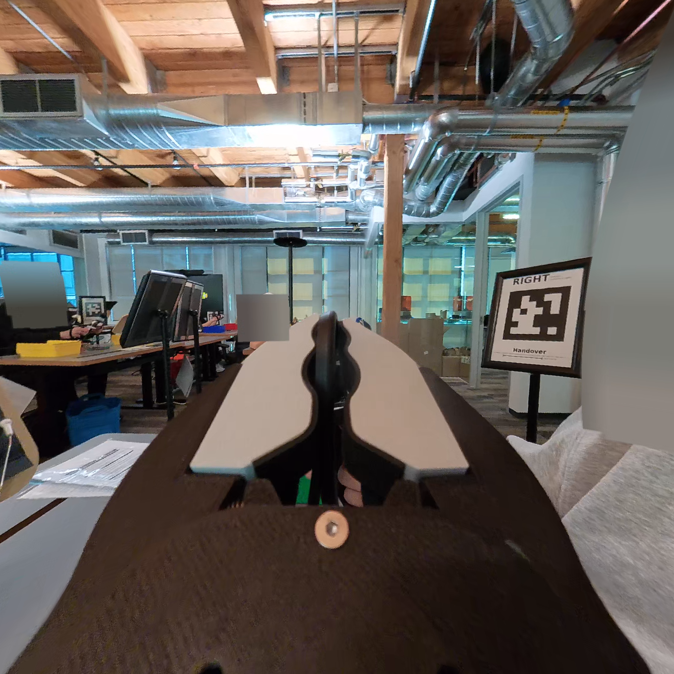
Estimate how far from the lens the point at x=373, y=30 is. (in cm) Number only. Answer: 241.5
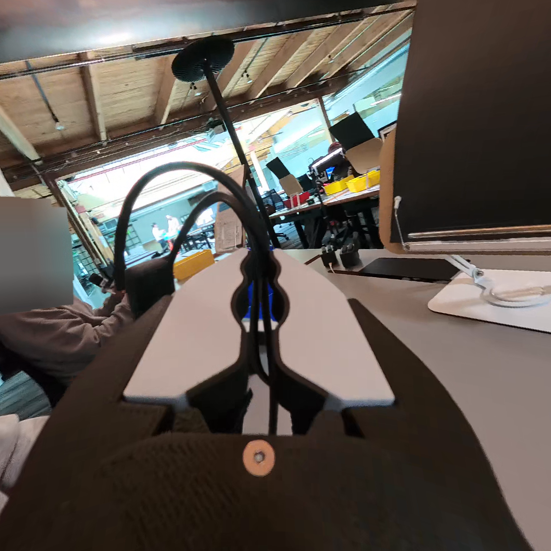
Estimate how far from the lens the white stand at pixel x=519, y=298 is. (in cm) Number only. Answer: 46.2
